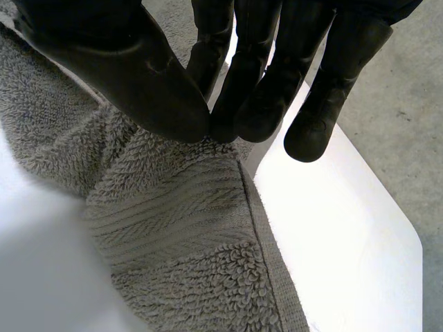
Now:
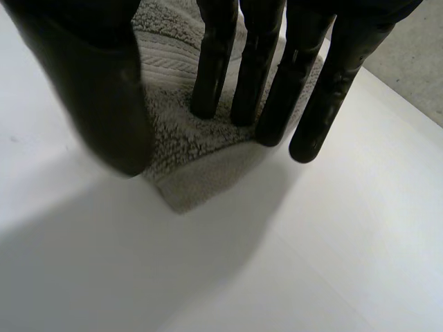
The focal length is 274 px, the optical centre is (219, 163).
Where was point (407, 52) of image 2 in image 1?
[368, 111]
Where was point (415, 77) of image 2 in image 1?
[370, 134]
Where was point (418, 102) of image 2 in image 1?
[368, 157]
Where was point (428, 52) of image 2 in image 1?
[384, 116]
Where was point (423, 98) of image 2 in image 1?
[373, 155]
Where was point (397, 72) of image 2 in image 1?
[357, 126]
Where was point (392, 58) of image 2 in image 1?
[355, 113]
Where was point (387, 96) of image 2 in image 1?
[340, 146]
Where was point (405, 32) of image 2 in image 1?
[369, 93]
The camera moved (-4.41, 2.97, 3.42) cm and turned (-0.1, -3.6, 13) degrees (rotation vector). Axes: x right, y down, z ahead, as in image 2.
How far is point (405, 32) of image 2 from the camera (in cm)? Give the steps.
Match in image 1: (369, 93)
Lens distortion: small
Corrected for the turn = (369, 93) rotated by (0.1, 3.6, -13) degrees = (371, 55)
Parallax in x = 371 - 405 = -34 px
Pixels from centre = 371 - 219 = 152 px
Depth = (focal length × move right - pixels from centre × move ahead) / parallax = (274 × (-4.41) - 152 × 3.42) / (-34) = (-1208.34 - 519.84) / (-34) = -1728.18 / (-34) = 50.8 cm
